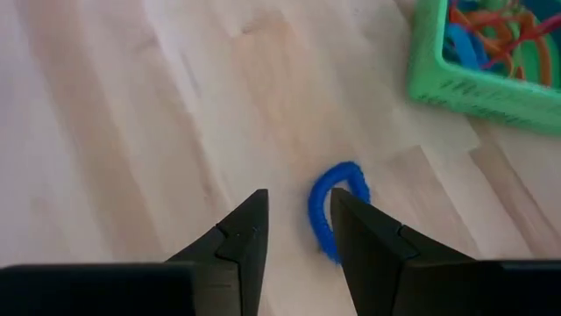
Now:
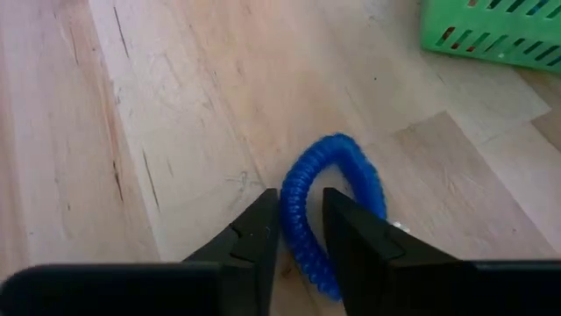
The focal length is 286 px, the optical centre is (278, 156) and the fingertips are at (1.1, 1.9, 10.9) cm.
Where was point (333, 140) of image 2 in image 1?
[345, 167]
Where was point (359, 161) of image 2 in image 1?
[361, 181]
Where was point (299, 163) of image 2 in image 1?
[319, 182]
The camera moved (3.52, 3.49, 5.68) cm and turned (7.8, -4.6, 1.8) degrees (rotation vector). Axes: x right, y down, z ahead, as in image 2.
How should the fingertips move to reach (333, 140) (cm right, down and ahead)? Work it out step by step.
Match in image 1: (345, 167)
Lens distortion: small
Corrected for the turn = (345, 167) rotated by (-7.8, 4.6, -1.8) degrees = (372, 205)
Disparity in y = 205 − 140 = 65 px
Pixels from centre = 205 − 156 = 49 px
Depth = (focal length × move down − pixels from centre × move ahead) / disparity = (286 × 3.49 − 49 × 5.68) / 65 = (998.14 − 278.32) / 65 = 719.82 / 65 = 11.1 cm
Right of the camera = (x − centre x) × depth / focal length = (333 − 278) × 11.1 / 286 = 2.1 cm
Down from the camera = (y − centre y) × depth / focal length = (140 − 156) × 11.1 / 286 = -0.6 cm
Offset = (right, down, depth) − fingertips = (2.1, -0.6, 11.1) − (1.1, 1.9, 10.9) = (1.0, -2.5, 0.2) cm
Between the fingers? no
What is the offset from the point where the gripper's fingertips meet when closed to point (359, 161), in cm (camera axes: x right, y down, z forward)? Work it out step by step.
Match in image 1: (361, 181)
Lens distortion: small
Corrected for the turn = (361, 181) rotated by (-7.8, 4.6, -1.8) degrees = (390, 219)
Disparity in y = 219 − 161 = 58 px
Pixels from centre = 219 − 156 = 63 px
Depth = (focal length × move down − pixels from centre × move ahead) / disparity = (286 × 3.49 − 63 × 5.68) / 58 = (998.14 − 357.84) / 58 = 640.3 / 58 = 11.0 cm
Right of the camera = (x − centre x) × depth / focal length = (359 − 278) × 11.0 / 286 = 3.1 cm
Down from the camera = (y − centre y) × depth / focal length = (161 − 156) × 11.0 / 286 = 0.2 cm
Offset = (right, down, depth) − fingertips = (3.1, 0.2, 11.0) − (1.1, 1.9, 10.9) = (2.0, -1.7, 0.1) cm
Between the fingers? maybe
